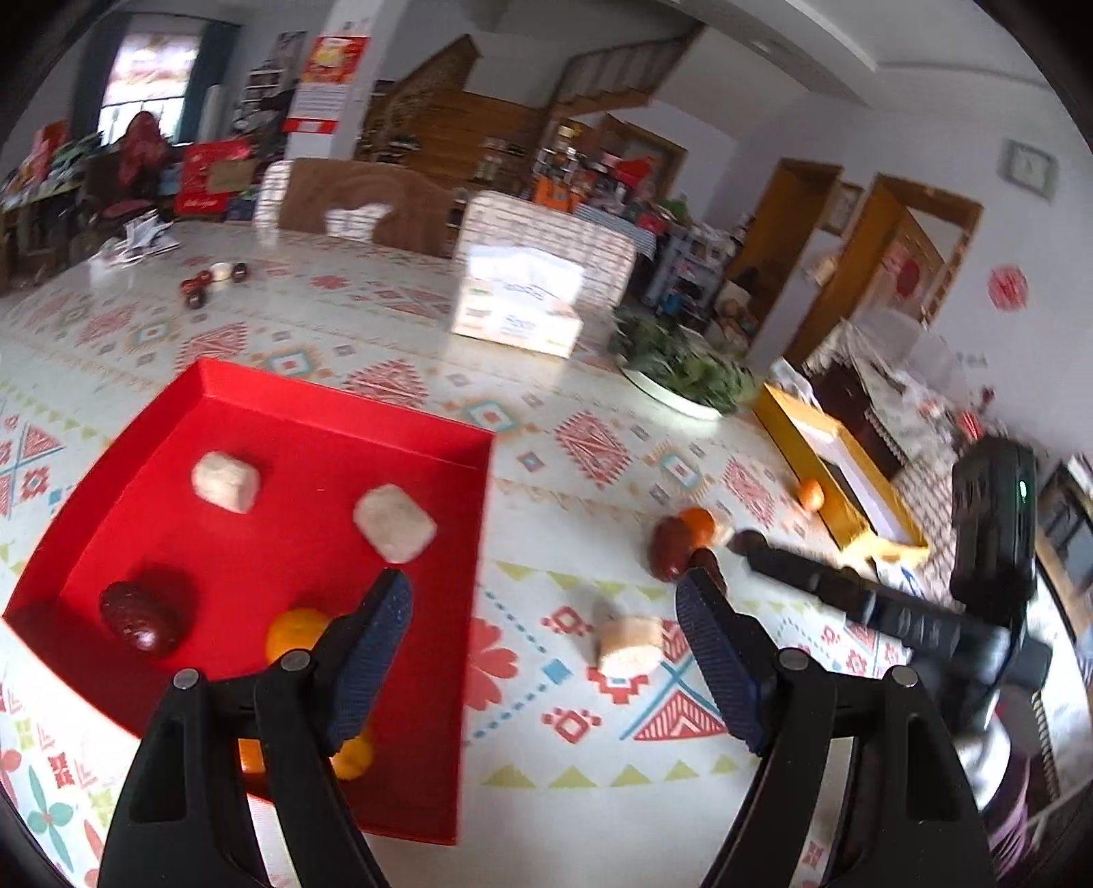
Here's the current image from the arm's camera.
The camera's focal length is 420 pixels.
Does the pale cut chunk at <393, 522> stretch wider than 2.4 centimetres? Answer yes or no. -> yes
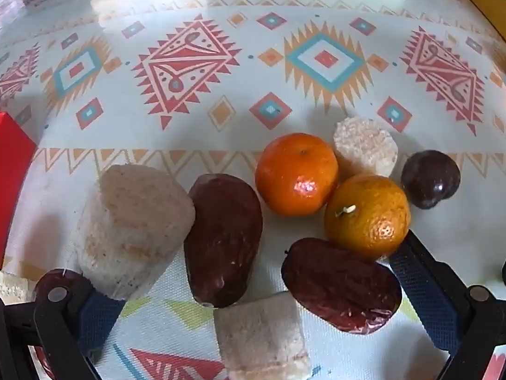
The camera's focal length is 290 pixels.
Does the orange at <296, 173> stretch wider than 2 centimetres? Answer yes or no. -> yes
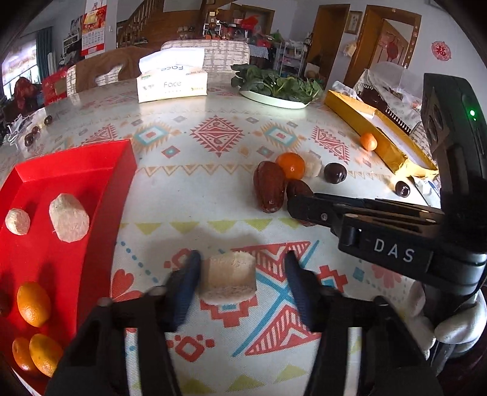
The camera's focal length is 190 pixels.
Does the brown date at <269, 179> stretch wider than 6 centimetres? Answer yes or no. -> no
